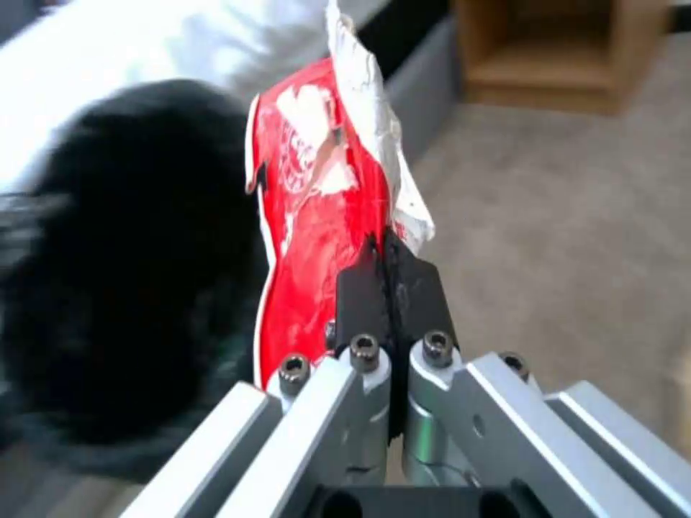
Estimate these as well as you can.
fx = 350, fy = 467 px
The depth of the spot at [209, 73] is sixty-one centimetres.
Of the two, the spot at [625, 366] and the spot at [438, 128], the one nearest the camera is the spot at [625, 366].
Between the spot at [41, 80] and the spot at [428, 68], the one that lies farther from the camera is the spot at [428, 68].
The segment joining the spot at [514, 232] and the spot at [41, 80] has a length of eighty-two centimetres.
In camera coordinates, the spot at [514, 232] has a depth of seventy-three centimetres.
